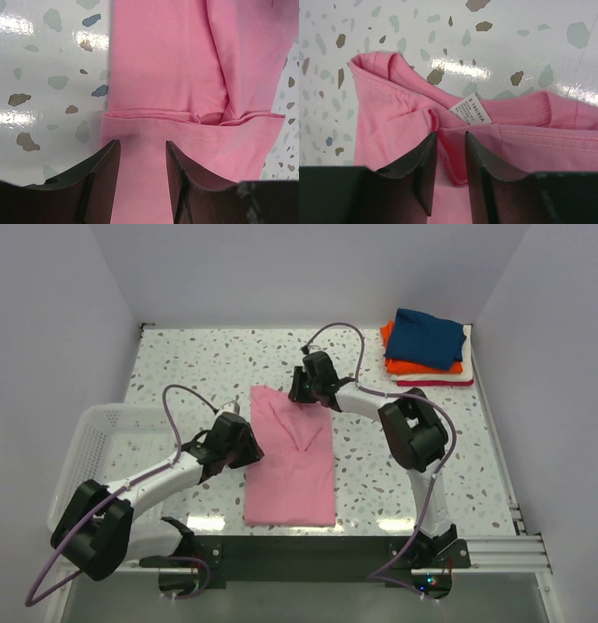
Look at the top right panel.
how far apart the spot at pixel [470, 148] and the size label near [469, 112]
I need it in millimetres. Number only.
60

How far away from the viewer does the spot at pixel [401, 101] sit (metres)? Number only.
0.173

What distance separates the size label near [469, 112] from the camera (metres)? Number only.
0.165

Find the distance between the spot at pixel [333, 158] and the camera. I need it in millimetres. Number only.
248

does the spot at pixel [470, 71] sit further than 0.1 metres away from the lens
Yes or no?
Yes

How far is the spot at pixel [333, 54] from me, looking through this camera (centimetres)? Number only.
22.9

